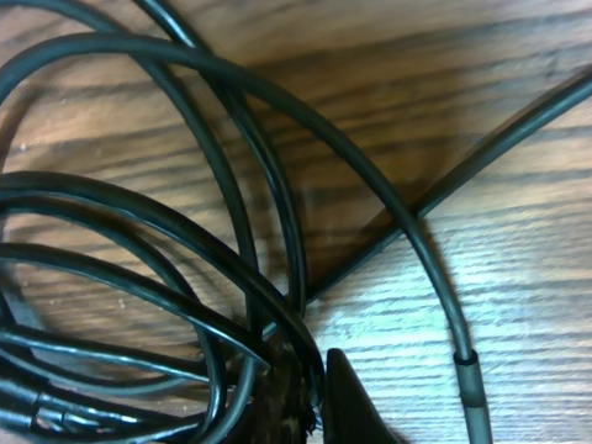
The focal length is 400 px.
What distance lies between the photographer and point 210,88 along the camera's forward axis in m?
0.093

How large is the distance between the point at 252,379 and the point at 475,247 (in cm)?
6.8

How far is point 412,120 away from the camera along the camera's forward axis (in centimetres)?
8.7

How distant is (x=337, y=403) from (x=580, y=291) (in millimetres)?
72

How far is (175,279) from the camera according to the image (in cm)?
11.2

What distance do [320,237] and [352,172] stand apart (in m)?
0.019

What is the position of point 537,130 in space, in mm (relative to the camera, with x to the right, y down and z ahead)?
(52, -20, 83)

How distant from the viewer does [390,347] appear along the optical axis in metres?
0.113

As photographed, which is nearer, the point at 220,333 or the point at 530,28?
the point at 530,28

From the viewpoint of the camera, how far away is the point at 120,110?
3.93 inches

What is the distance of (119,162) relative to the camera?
10.6 cm

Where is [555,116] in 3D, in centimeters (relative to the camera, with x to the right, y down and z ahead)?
(5.4, -2.2, 8.0)

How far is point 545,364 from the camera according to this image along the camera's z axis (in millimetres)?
106

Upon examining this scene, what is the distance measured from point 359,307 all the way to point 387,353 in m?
0.018

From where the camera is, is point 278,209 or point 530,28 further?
point 278,209

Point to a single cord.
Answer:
(449, 308)

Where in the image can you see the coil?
(116, 233)

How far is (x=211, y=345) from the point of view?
0.367 ft

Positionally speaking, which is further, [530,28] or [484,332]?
[484,332]
